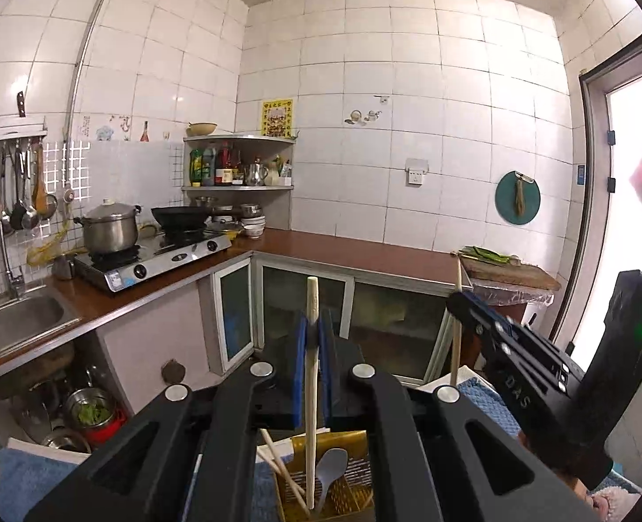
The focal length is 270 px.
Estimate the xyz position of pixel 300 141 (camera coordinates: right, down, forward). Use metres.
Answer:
(-0.139, -0.826, 1.755)

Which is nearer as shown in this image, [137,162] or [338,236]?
[137,162]

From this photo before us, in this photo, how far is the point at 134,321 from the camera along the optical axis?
806 millimetres

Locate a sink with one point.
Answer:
(7,322)

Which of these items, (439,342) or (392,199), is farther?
(392,199)

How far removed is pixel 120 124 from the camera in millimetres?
988

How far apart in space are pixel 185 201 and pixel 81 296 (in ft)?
3.50

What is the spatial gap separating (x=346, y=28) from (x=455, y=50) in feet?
2.54

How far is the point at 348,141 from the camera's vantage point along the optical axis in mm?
1653

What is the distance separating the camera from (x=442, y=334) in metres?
1.18

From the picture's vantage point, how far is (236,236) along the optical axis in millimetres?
1679

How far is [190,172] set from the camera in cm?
155.1

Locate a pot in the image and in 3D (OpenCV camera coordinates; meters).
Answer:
(111,229), at (-0.764, -0.107, 0.777)

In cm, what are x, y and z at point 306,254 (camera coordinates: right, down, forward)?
(-7.4, -3.6, 142.7)

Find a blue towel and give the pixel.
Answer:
(29, 477)

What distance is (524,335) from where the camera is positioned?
15.5cm

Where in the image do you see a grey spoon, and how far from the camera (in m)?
(332, 468), 0.231 m

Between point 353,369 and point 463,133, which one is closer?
point 353,369

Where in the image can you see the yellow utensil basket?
(347,486)

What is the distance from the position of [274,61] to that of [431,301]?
195.2 cm

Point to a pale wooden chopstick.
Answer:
[310,393]

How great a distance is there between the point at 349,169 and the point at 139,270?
1369 millimetres

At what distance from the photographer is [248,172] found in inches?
64.57
